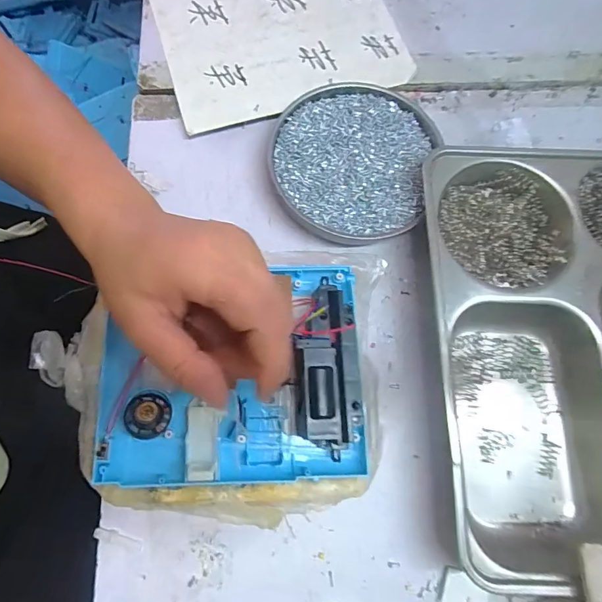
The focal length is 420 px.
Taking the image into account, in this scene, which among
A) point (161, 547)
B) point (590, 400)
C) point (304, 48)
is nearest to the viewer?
point (161, 547)

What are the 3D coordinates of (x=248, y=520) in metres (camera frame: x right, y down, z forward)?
(-0.033, 0.129, 0.257)

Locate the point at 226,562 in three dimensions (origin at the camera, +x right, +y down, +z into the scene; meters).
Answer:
(-0.051, 0.168, 0.280)

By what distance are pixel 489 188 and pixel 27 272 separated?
0.409 m

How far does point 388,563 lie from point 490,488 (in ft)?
0.274

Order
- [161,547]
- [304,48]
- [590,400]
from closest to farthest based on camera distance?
[161,547], [590,400], [304,48]

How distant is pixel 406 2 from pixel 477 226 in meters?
0.238

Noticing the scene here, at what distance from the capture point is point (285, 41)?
369 mm

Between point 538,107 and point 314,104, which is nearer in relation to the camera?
point 314,104

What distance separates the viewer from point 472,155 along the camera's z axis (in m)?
0.326

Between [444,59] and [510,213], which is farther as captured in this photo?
[444,59]

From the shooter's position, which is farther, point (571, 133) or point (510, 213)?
point (571, 133)

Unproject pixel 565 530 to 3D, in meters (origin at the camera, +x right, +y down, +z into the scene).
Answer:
(0.168, 0.147, 0.303)

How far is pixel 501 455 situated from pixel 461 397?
0.045m

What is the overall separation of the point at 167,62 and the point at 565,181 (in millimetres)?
339

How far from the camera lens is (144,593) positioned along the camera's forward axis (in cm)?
27.1

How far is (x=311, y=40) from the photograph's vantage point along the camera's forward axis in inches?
14.65

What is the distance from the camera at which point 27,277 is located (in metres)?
0.372

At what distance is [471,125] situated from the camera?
37.3 cm

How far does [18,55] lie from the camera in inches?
10.59

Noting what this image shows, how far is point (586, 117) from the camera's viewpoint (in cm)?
38.5

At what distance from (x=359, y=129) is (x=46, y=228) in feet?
1.088

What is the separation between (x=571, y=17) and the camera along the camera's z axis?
0.407m
